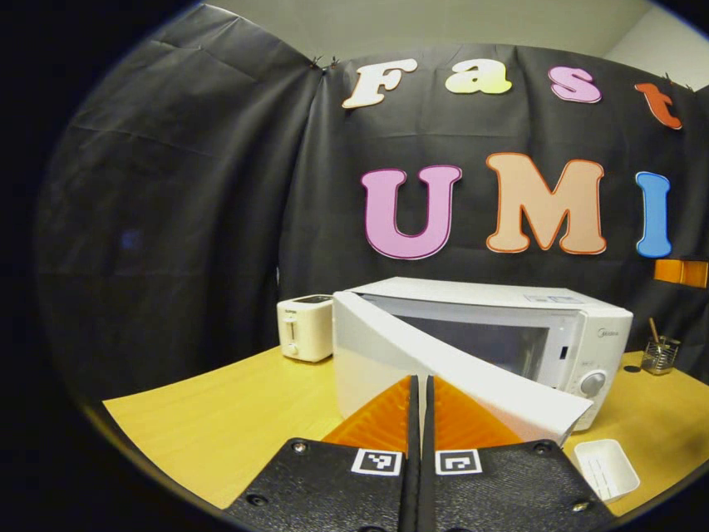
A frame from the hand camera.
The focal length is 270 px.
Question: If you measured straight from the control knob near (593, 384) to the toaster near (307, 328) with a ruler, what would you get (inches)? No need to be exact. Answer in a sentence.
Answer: The 3D distance between the control knob near (593, 384) and the toaster near (307, 328) comes to 23 in.

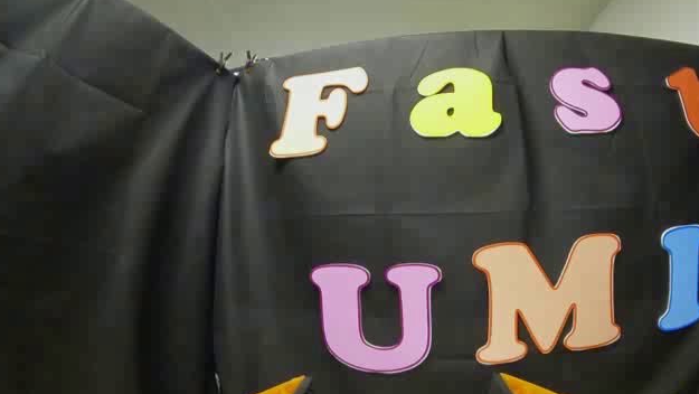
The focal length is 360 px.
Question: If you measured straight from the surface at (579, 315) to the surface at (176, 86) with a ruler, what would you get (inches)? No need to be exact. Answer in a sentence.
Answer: The 3D distance between the surface at (579, 315) and the surface at (176, 86) comes to 48 in.

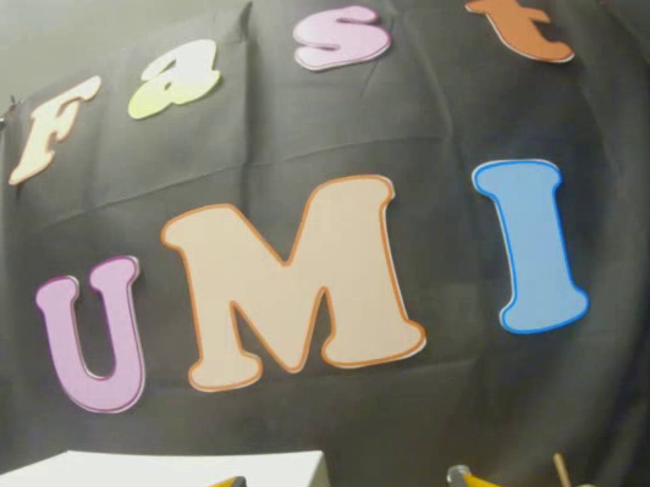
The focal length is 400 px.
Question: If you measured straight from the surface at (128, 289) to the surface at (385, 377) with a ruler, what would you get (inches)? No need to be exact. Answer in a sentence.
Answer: The 3D distance between the surface at (128, 289) and the surface at (385, 377) comes to 18 in.

